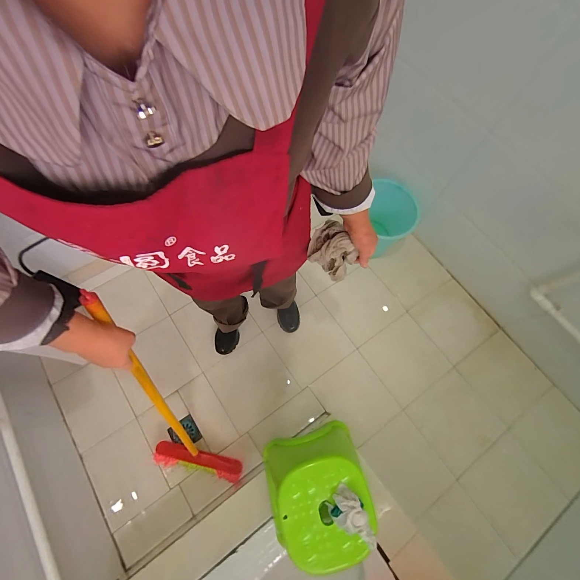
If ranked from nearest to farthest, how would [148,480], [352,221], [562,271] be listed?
[352,221], [562,271], [148,480]

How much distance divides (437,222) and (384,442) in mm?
990

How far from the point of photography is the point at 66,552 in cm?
86.5

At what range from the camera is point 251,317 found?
4.266 feet

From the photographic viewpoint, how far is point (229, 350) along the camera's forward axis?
1213 mm

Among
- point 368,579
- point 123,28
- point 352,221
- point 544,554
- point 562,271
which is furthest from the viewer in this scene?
point 544,554

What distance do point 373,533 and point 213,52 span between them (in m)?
0.878

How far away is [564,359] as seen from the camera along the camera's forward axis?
1141 mm

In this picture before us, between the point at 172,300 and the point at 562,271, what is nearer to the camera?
the point at 562,271

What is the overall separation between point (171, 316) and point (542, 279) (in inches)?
59.53

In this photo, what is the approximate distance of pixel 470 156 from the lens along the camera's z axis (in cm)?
109.5

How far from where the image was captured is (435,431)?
46.46 inches

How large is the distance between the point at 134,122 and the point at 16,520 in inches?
44.53

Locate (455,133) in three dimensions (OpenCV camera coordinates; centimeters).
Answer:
(65.4, -61.9, 112.8)

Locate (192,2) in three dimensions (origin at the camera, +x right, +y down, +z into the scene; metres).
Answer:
(-0.044, -0.130, 0.128)

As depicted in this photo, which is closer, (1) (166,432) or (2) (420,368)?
(1) (166,432)

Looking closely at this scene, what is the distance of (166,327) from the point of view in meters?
1.316

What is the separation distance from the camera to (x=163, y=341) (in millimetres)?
1289

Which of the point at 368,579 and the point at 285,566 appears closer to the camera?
the point at 368,579

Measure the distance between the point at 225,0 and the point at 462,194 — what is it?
129.9 centimetres

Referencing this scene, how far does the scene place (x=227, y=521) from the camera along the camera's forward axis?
3.075 feet

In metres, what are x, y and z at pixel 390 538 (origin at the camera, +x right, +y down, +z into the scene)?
(0.319, 0.788, 0.905)

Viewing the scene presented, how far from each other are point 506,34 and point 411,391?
1301mm
